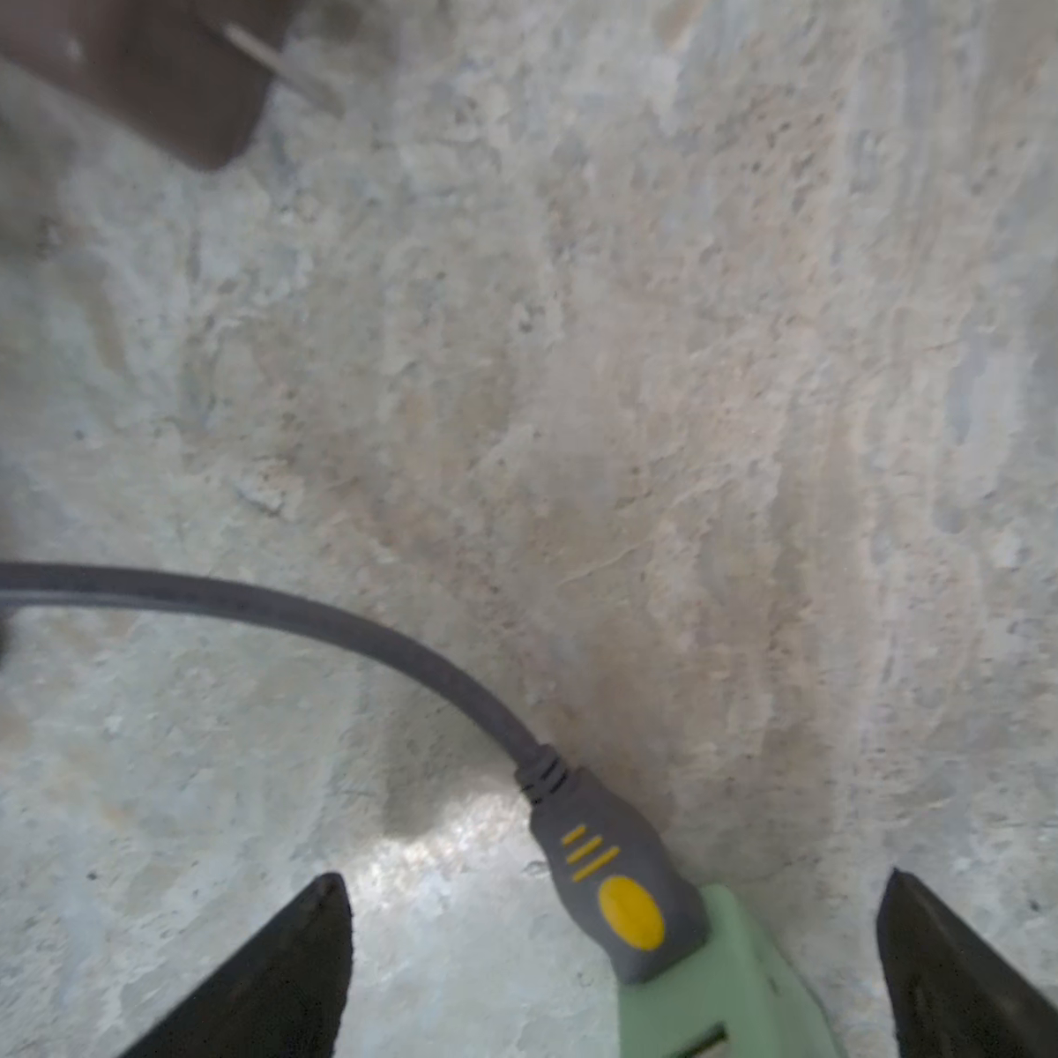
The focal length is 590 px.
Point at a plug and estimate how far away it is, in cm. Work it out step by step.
Location: (629, 897)
Edges: (558, 891), (652, 825)
Apparent size = sqrt((652 - 558)**2 + (891 - 825)**2) = 115 px
Real size ~ 1.9 cm
Depth = focal length * real size / apparent size = 590 * 1.9 / 115 = 9.7 cm
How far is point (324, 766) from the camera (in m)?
0.10
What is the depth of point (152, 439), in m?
0.09
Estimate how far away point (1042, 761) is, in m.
0.11
